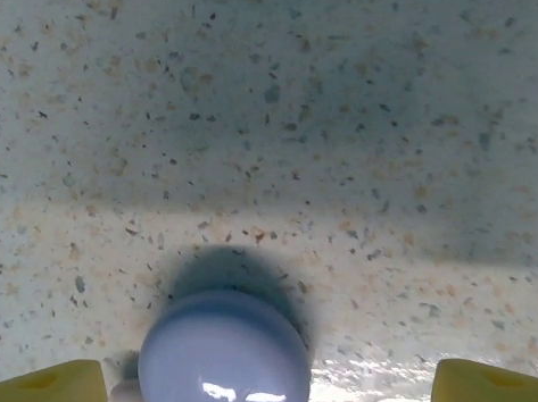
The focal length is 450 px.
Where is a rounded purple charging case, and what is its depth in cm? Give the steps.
Position in the image: (222, 362)
Edge pixels: (139, 374), (309, 374)
Apparent span = 309 - 139 = 170 px
Physical span ≈ 4.8 cm
Distance = focal length * physical span / apparent span = 450 * 4.8 / 170 = 12.7 cm
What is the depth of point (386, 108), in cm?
11.2
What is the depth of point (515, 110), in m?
0.107
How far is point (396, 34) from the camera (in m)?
0.108
